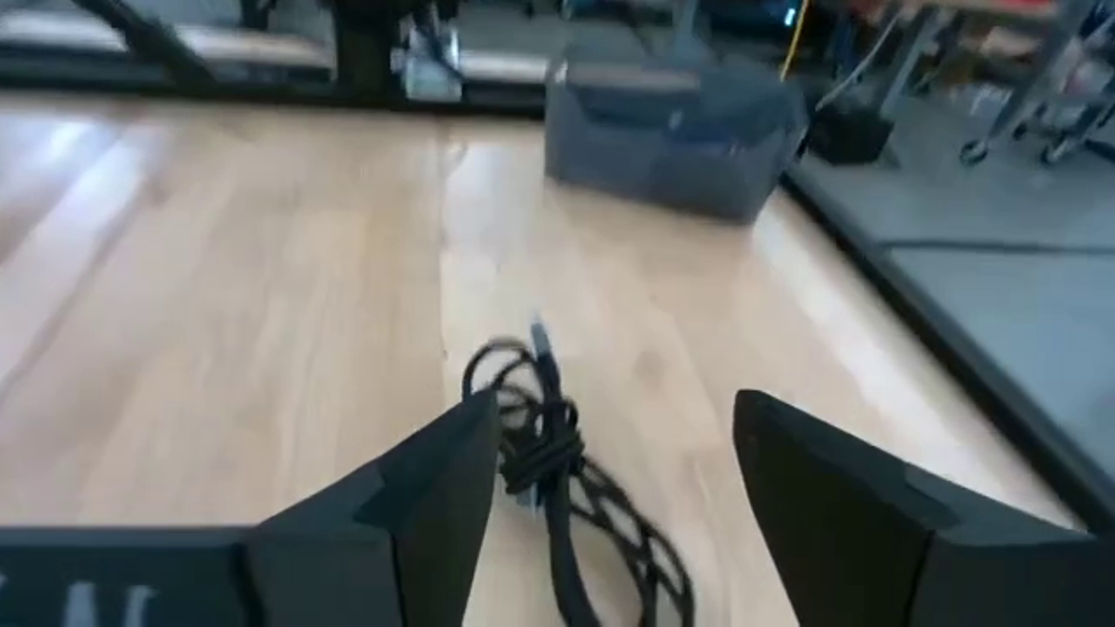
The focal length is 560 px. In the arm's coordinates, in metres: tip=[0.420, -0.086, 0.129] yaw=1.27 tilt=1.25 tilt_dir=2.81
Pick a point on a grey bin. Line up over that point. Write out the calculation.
Grey bin: pixel (675, 133)
Spot straight below the gripper: below the image
Offset right in the image ≈ 0.077 m
Offset up in the image ≈ 0.328 m
Image right, in the arm's axes = (cos(yaw), sin(yaw)) = (cos(1.27), sin(1.27)) = (0.296, 0.955)
Image up, in the arm's axes = (-sin(yaw), cos(yaw)) = (-0.955, 0.296)
Move = offset right * image right + offset up * image up = 0.077 * (0.296, 0.955) + 0.328 * (-0.955, 0.296) = (-0.290, 0.171) m
New position = tip + move = (0.420, -0.086) + (-0.290, 0.171) = (0.130, 0.085) m
Length of the move = sqrt((-0.290)^2 + 0.171^2) = 0.337 m
Lined up before the move (within 0.02 m)? 0.337 >= 0.02, so no
